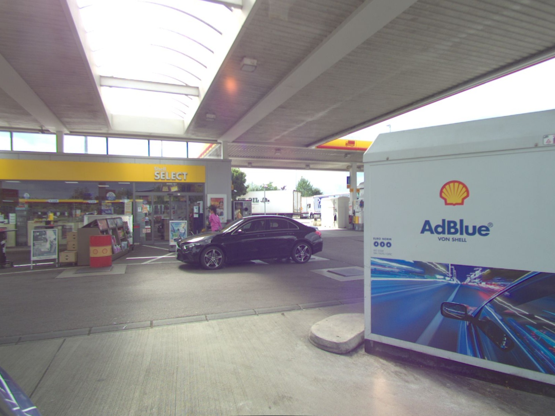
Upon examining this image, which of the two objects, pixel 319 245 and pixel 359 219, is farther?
pixel 359 219

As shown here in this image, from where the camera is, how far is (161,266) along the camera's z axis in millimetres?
10227

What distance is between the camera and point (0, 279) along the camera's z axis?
859 cm

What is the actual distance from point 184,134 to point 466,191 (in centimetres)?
1413

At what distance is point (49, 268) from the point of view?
10.0m

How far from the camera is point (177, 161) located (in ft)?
53.9

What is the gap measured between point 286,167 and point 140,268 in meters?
20.2

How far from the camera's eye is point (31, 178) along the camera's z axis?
1425cm

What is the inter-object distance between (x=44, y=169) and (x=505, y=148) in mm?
16416

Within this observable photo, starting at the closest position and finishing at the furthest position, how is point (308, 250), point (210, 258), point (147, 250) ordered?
1. point (210, 258)
2. point (308, 250)
3. point (147, 250)

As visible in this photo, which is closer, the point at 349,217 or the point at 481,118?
the point at 481,118

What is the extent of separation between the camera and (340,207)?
2723 centimetres

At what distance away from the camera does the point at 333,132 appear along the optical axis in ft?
53.3

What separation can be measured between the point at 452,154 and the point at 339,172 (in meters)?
28.6

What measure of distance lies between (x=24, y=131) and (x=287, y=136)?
37.2 feet

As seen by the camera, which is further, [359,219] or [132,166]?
[359,219]

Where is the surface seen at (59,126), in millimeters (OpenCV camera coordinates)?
(-8628, -3148, 13636)

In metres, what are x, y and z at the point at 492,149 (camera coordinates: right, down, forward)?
(1.85, -0.49, 2.98)

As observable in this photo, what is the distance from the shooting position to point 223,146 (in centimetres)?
1731

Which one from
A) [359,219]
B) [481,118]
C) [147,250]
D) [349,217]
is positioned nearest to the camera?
[481,118]

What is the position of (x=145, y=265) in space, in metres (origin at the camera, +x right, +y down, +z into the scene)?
(-4.00, 1.70, 10.49)

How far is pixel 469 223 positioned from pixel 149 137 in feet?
51.9

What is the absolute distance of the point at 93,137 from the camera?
15.5 metres
